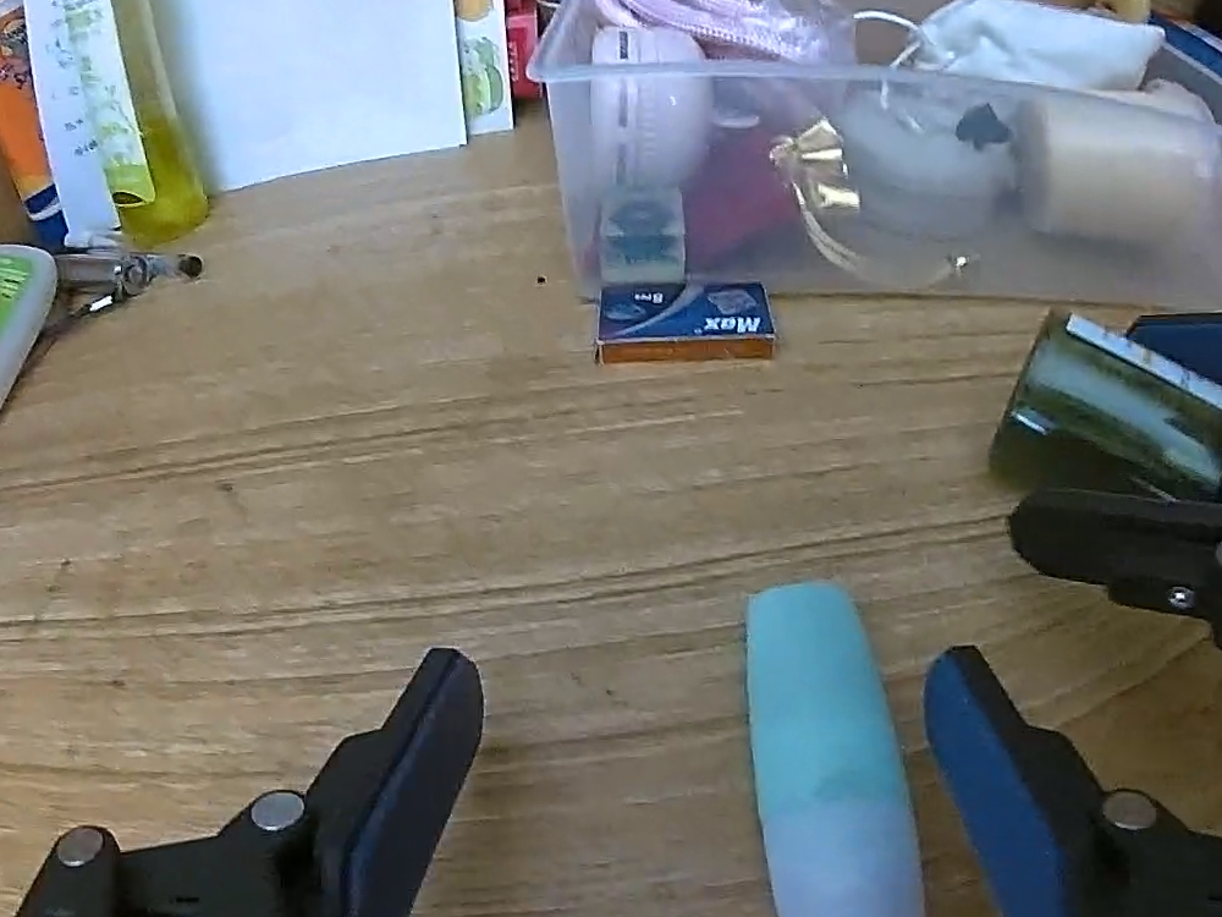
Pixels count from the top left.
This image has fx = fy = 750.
**Question:** which way does the teal tube need to move to get to the green bottle? left or right?
**Answer:** right

**Question:** Seen from the wrist camera, is moving the green bottle toward the blue staple box at x=686, y=322 a move to the right or to the left?
**Answer:** left

**Question:** Look at the blue staple box at x=686, y=322. Is the teal tube farther from the camera than that, or closer?
**Answer:** closer

**Question:** To get the teal tube onto the blue staple box at x=686, y=322, is the required image direction down or up?
**Answer:** up

**Question:** For the green bottle to reach the teal tube, which vertical direction in the image does it need to move?
**Answer:** down

